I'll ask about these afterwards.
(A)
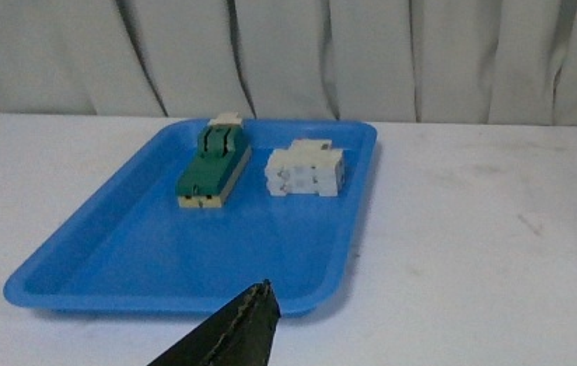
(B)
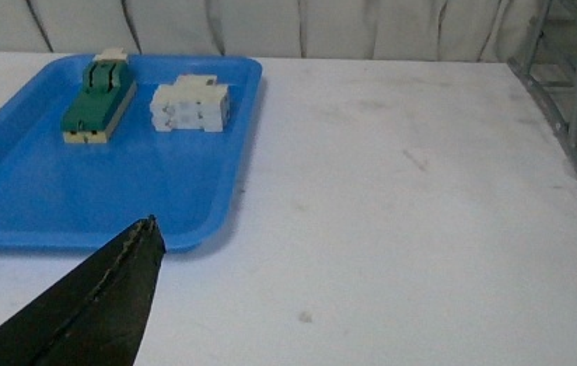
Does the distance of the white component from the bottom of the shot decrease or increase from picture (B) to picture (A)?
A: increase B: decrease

B

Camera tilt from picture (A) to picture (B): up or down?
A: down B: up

A

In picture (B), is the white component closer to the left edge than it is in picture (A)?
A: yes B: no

A

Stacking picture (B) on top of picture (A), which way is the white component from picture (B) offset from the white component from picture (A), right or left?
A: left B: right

A

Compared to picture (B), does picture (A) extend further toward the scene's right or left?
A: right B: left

B

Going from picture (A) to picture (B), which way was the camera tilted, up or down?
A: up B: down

B

